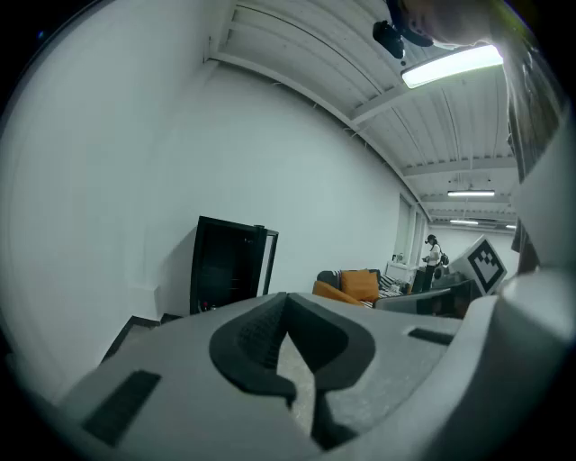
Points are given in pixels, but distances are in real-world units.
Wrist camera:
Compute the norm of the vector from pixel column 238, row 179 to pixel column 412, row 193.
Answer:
About 15.5ft.
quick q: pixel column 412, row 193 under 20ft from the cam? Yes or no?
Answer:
Yes.
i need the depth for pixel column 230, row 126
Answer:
About 3.4ft.
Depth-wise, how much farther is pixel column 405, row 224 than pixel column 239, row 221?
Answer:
About 7.3ft.
